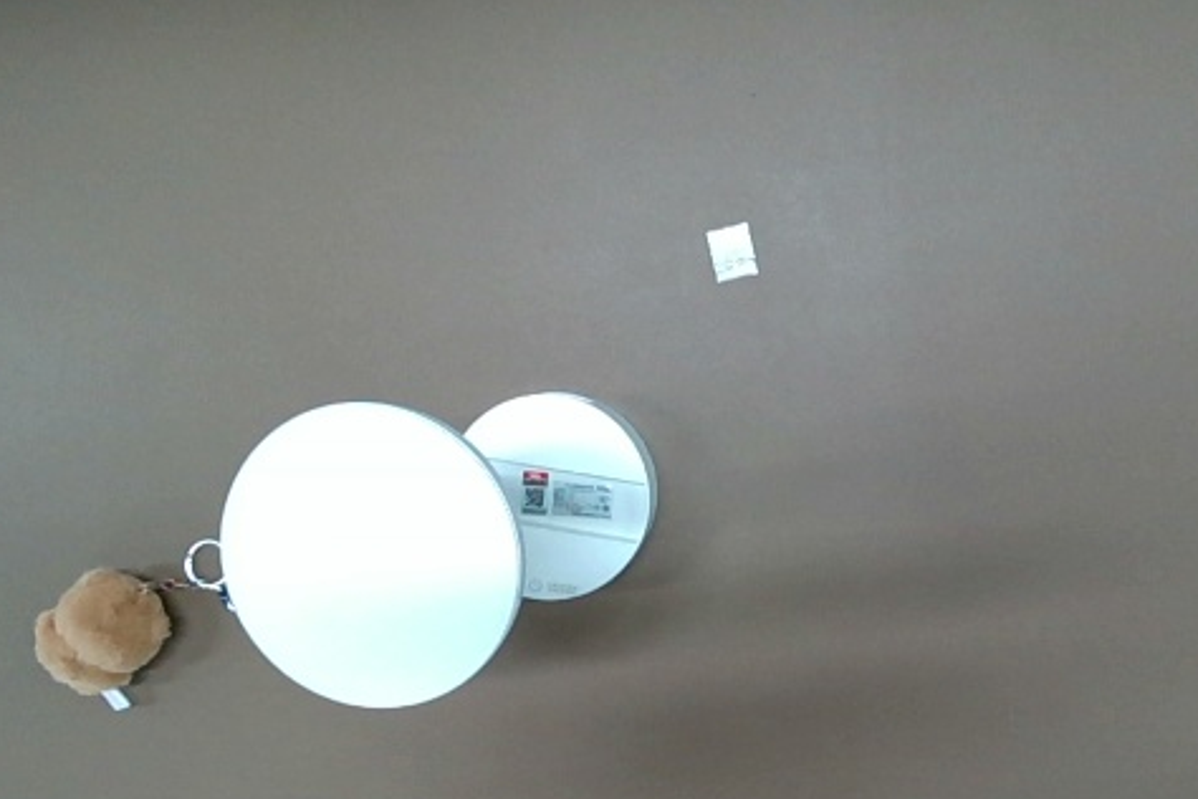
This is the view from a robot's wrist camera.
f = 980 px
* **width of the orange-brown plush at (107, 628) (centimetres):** 7.7
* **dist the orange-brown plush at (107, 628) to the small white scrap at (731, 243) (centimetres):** 43.0
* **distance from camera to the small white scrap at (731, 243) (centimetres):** 55.9
